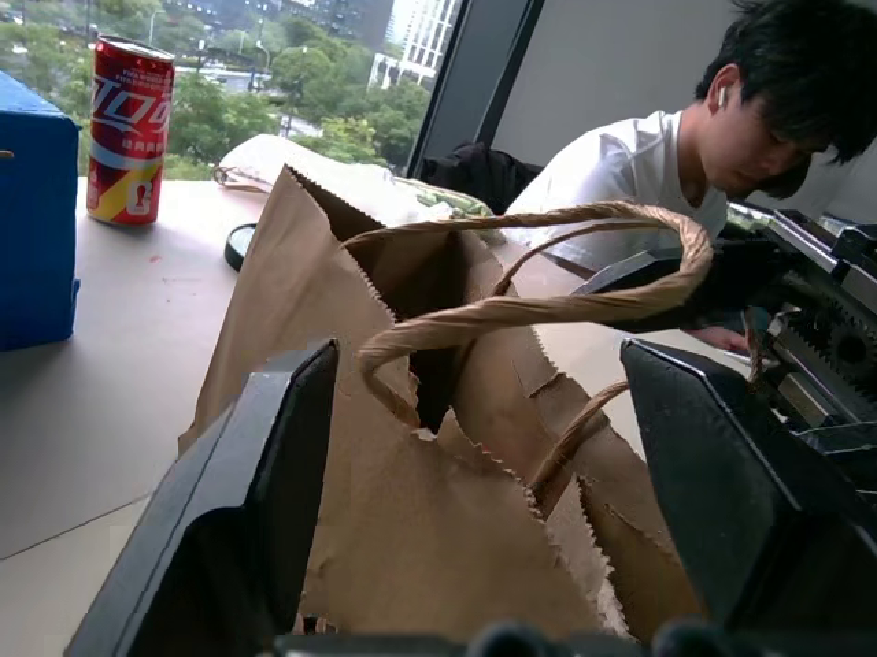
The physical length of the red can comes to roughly 14 cm.
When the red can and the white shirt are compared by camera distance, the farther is the white shirt.
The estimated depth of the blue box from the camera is 26 cm.
